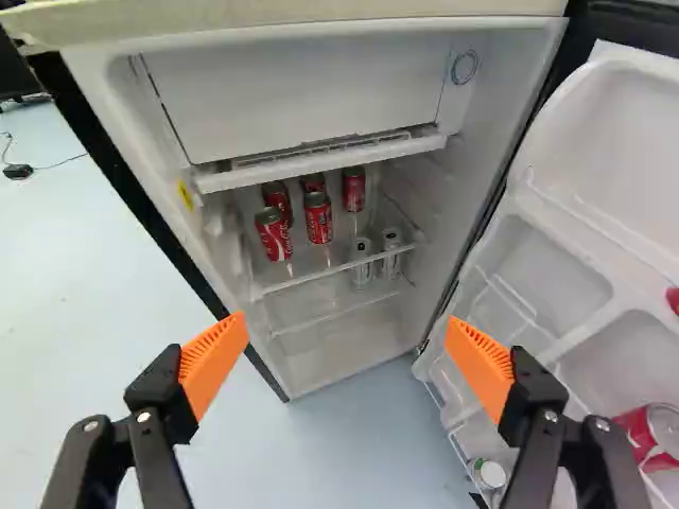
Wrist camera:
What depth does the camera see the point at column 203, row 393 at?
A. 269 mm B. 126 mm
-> B.
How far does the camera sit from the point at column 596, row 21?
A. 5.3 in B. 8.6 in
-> B.
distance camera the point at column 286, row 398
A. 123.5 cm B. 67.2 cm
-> B.
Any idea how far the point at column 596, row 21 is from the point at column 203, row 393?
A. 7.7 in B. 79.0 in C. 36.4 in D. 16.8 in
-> D.
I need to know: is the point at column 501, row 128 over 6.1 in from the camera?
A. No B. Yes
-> B.
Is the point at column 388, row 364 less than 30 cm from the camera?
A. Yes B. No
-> B.
